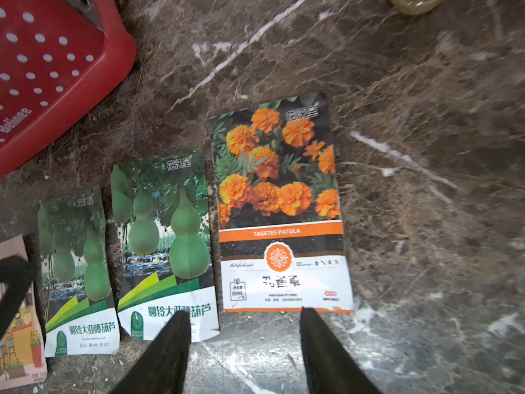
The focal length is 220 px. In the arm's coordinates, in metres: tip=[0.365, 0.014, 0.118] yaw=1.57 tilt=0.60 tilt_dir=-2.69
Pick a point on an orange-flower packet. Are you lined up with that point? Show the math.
Orange-flower packet: pixel (278, 205)
Where the gripper would land if lowered vertically: (278, 266)
Offset right in the picture ≈ -0.001 m
Offset up in the picture ≈ 0.049 m
Picture right, in the arm's axes = (cos(yaw), sin(yaw)) = (cos(1.57), sin(1.57)) = (0.001, 1.000)
Picture up, in the arm's axes = (-sin(yaw), cos(yaw)) = (-1.000, 0.001)
Move = offset right · picture right + offset up · picture up = -0.001 · (0.001, 1.000) + 0.049 · (-1.000, 0.001) = (-0.049, -0.001) m
Target = tip + move = (0.365, 0.014) + (-0.049, -0.001) = (0.316, 0.013) m
Length of the move = √((-0.049)² + (-0.001)²) = 0.049 m
Lined up (within 0.02 m)? 0.049 ≥ 0.02, so no
